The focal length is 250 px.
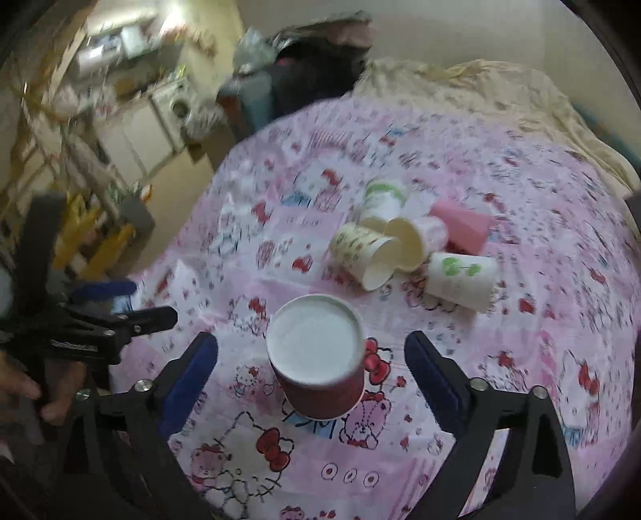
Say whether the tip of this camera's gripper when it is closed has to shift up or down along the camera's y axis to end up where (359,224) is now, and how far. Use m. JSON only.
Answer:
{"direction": "up", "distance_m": 0.095}

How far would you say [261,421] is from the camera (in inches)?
8.57

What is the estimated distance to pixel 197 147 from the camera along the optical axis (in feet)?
3.149

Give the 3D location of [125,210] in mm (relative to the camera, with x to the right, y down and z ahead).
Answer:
(-1157, -344, 1195)

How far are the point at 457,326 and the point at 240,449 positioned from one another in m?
0.286

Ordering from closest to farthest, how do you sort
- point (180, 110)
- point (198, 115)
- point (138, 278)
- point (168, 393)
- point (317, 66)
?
point (168, 393)
point (138, 278)
point (198, 115)
point (317, 66)
point (180, 110)

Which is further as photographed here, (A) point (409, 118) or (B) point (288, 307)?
(A) point (409, 118)

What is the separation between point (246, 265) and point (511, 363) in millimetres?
390

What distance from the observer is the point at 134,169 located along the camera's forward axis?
1.882m

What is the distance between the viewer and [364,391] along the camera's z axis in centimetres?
22.6

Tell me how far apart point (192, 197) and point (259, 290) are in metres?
1.505

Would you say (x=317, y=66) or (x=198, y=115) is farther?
(x=317, y=66)

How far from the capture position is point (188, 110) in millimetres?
2223

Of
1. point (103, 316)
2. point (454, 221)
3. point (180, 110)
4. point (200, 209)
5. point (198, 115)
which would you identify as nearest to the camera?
point (103, 316)

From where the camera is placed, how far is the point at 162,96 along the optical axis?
71.45 inches

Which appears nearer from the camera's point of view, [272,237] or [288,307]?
[288,307]

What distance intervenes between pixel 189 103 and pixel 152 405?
125.74 inches

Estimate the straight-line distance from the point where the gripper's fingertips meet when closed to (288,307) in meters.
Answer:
0.031

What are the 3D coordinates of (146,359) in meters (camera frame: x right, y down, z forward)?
(-0.209, 0.119, 0.247)

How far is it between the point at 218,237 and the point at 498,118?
1.099 m

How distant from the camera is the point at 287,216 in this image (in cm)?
42.3

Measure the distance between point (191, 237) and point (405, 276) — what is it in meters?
0.388

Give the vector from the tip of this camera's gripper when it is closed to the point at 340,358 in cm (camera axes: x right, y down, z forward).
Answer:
(1.6, 1.6, 0.3)

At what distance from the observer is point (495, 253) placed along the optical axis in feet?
1.001

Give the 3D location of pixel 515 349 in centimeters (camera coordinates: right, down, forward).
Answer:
(25.3, 10.3, 21.3)

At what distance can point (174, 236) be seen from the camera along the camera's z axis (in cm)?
130.9

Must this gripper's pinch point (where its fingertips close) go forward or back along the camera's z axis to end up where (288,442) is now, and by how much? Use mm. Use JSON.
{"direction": "forward", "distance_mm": 71}
